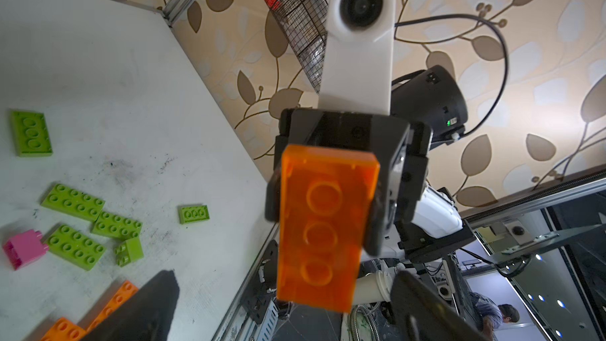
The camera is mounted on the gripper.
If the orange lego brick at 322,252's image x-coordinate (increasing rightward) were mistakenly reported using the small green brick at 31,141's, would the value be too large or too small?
Too small.
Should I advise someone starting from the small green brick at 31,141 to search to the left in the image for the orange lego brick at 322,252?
No.
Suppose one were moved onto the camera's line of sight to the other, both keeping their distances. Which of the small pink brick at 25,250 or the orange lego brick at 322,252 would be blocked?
The small pink brick.
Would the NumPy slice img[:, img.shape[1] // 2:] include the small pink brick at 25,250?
No.
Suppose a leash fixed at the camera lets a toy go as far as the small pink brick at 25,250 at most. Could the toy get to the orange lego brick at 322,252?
Yes.
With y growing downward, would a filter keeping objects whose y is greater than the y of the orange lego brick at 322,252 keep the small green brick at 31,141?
No.
